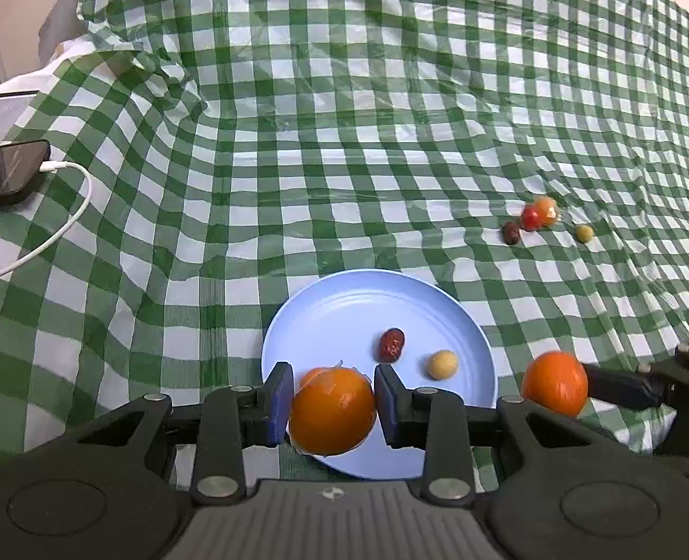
Prompt: Can you estimate how far pixel (386,181) is from pixel (38,66)?
(a) 131.2 centimetres
(b) 255.8 centimetres
(c) 67.3 centimetres
(d) 498.9 centimetres
Response: (c)

Prompt: i need the depth for pixel (569,178)
(a) 27.3 centimetres
(b) 58.6 centimetres
Response: (b)

Prompt: Estimate the camera's range to pixel (378,76).
(a) 105.5 centimetres
(b) 57.2 centimetres
Response: (b)

Prompt: Distance from camera to pixel (38,66): does it exceed 20 centimetres?
(a) No
(b) Yes
Response: (b)

Prompt: Is pixel (386,181) at less than 30 centimetres from the camera?
(a) Yes
(b) No
Response: (b)

Prompt: Are the camera and pixel (416,179) separated by more than 100 centimetres?
(a) Yes
(b) No
Response: (b)

Prompt: In this picture, how far from the camera is pixel (249,157)?
(a) 52.0 centimetres
(b) 103.7 centimetres
Response: (a)

